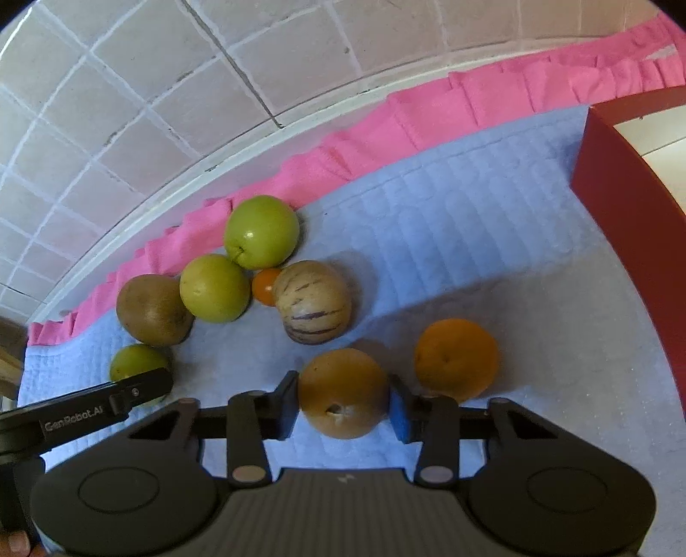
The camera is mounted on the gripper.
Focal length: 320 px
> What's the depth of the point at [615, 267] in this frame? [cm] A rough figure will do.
13 centimetres
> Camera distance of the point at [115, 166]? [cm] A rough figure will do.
21 centimetres
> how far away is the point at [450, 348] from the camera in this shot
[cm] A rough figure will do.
13 centimetres
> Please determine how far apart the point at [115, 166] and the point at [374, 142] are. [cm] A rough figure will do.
22 centimetres
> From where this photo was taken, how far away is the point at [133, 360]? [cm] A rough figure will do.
19 centimetres
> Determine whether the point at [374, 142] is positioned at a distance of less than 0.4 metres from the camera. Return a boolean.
True
